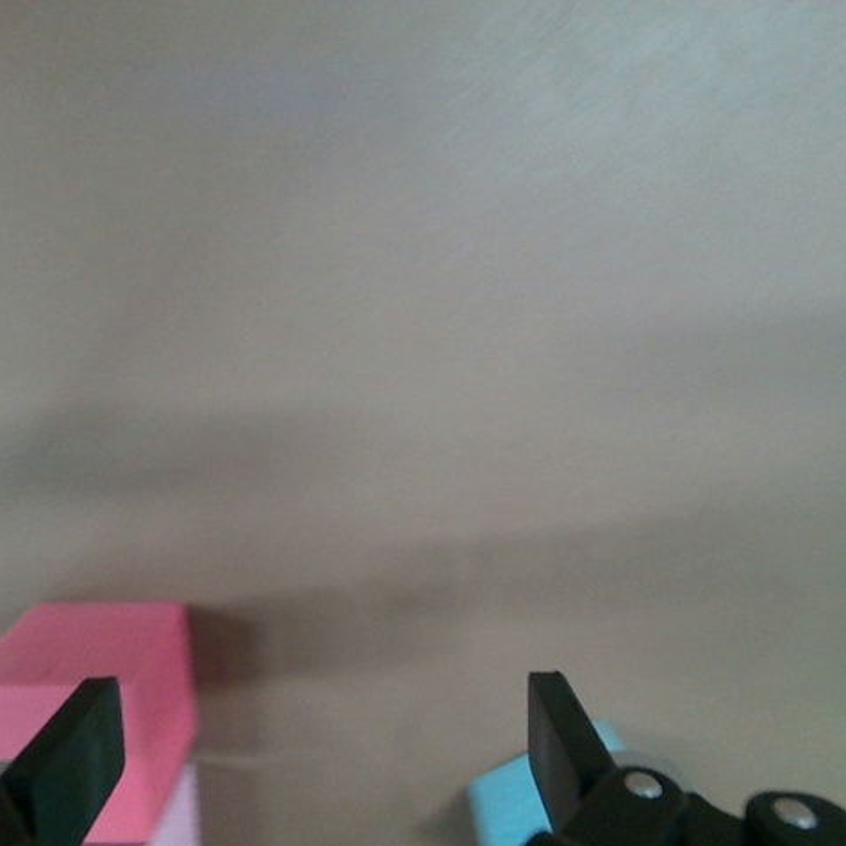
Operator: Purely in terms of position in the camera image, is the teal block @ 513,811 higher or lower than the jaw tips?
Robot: lower
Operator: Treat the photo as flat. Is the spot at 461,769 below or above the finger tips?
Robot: below
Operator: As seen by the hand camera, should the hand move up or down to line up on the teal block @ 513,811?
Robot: down
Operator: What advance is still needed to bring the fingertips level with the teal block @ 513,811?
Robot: 10.1 cm
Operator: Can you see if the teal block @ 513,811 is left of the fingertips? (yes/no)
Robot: no
